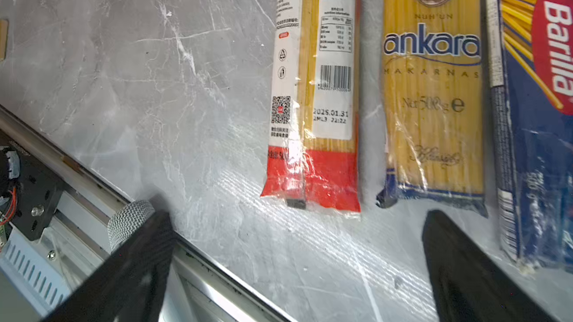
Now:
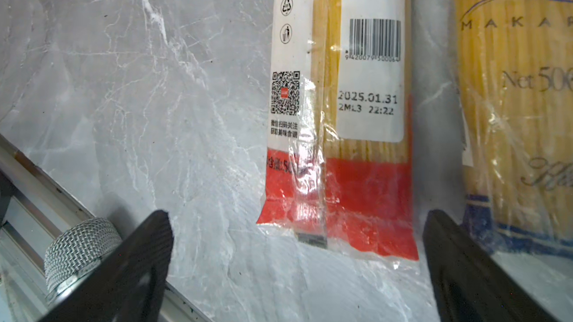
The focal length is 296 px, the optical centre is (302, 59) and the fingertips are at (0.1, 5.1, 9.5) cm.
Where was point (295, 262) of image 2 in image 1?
[285, 222]
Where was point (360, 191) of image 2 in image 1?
[325, 170]
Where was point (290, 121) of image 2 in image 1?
[283, 127]
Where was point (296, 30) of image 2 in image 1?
[288, 70]
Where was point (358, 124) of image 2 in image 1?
[324, 129]
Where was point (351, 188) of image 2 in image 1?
[320, 168]
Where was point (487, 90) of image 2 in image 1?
[395, 109]
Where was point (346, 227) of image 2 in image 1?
[317, 193]
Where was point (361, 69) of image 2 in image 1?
[327, 95]
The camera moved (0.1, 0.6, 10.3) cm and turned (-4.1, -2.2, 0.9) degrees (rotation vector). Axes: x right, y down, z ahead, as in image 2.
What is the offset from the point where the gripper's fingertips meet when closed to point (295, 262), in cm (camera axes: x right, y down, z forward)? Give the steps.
Match in image 1: (285, 222)
Lens distortion: small
With the camera's turn undone = (285, 222) rotated by (4.1, 2.2, -0.9) degrees = (299, 195)
Disparity in y = 195 - 262 = -67 px
Pixels from centre = 195 - 59 = 136 px
Depth = (focal length · move down - pixels from centre · move ahead) / disparity = (296 · 0.6 - 136 · 10.3) / (-67) = (177.6 - 1400.8) / (-67) = -1223.2 / (-67) = 18.3 cm
Right of the camera ≈ -0.5 cm
Down from the camera ≈ 11.8 cm
Offset = (right, down, depth) - fingertips = (-0.5, 11.8, 18.3) - (0.1, 5.1, 9.5) = (-0.6, 6.7, 8.8) cm
If I closed now, would that point be between the fingertips? no
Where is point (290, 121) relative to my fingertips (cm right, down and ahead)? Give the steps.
Match in image 1: (283, 127)
Lens distortion: small, but non-square pixels can throw off triangulation
Estimated depth ≈ 16.2 cm
Right of the camera ≈ -0.7 cm
Down from the camera ≈ 3.2 cm
Offset = (right, down, depth) - fingertips = (-0.7, 3.2, 16.2) - (0.1, 5.1, 9.5) = (-0.8, -1.9, 6.7) cm
If I closed now, would that point be between the fingertips? no
